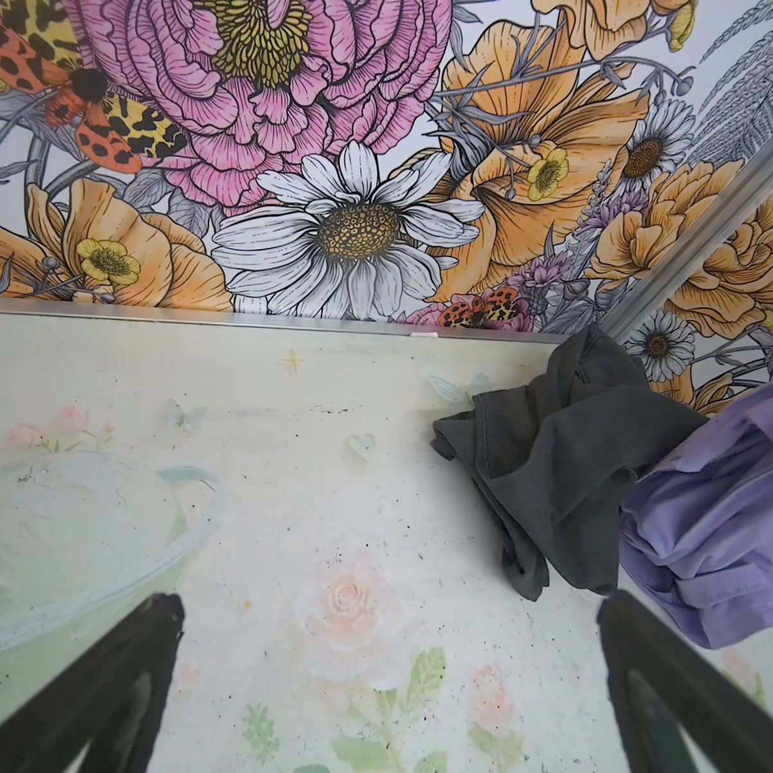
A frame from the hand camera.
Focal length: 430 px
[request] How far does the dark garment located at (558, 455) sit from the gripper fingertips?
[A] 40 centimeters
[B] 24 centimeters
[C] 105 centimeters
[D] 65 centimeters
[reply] A
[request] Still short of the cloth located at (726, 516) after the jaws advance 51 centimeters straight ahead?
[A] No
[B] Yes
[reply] A
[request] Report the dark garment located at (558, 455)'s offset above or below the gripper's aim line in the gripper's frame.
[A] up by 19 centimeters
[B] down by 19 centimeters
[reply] B
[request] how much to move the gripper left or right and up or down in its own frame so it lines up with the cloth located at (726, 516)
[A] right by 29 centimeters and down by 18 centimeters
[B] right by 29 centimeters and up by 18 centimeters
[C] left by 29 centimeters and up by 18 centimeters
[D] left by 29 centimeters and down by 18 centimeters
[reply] A
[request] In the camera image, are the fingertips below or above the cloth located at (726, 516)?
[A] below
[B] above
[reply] A
